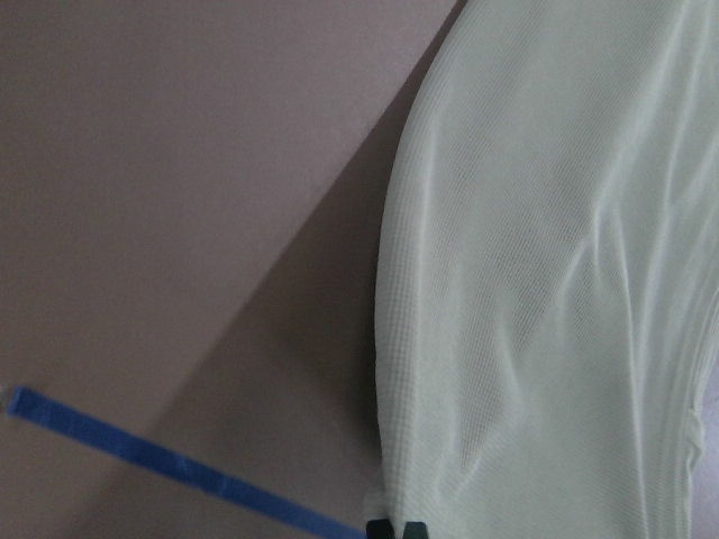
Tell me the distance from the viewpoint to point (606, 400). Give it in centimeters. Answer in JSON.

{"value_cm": 34.2}

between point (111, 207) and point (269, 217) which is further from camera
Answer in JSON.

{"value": "point (269, 217)"}

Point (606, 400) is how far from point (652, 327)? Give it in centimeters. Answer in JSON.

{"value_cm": 7.3}

